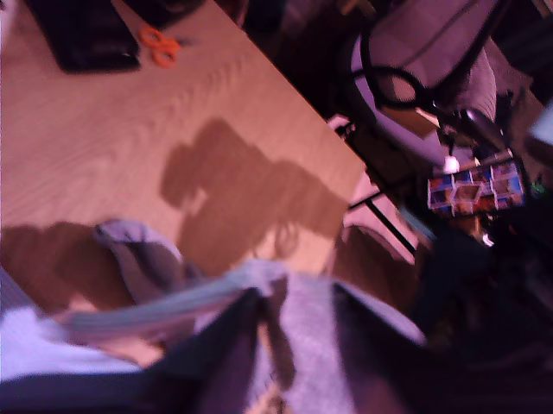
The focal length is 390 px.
**Is the spot at column 397, row 356 further away from the camera than the spot at column 498, row 279? Answer yes or no.**
no

**How far is the spot at column 448, row 35 to the spot at column 498, row 279? (in cm) No need to be exact.**
108 cm

**Are the camera and the spot at column 153, row 49 separated by more than 20 cm? Answer yes or no.**
yes

